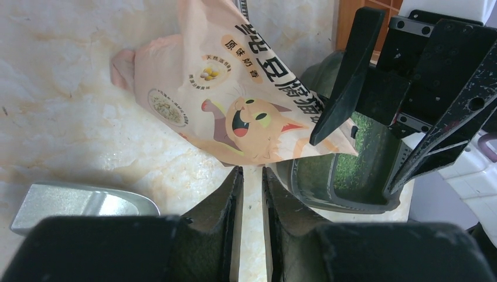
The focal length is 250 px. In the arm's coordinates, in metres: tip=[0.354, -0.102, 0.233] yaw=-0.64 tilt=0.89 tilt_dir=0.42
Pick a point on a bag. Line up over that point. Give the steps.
Bag: pixel (207, 77)
Going straight down, the gripper lands at: (166, 138)
Gap right in the picture ≈ 0.009 m
Gap up in the picture ≈ 0.065 m
Picture right, in the arm's axes = (cos(yaw), sin(yaw)) = (cos(-0.64), sin(-0.64)) = (0.802, -0.597)
Picture up, in the arm's axes = (-sin(yaw), cos(yaw)) = (0.597, 0.802)
Move = gap right × picture right + gap up × picture up = 0.009 × (0.802, -0.597) + 0.065 × (0.597, 0.802) = (0.046, 0.047) m
New position = tip + move = (0.354, -0.102) + (0.046, 0.047) = (0.400, -0.055) m
Distance to move = √(0.046² + 0.047²) = 0.066 m
Lined up before the move (within 0.02 m)? 0.066 ≥ 0.02, so no
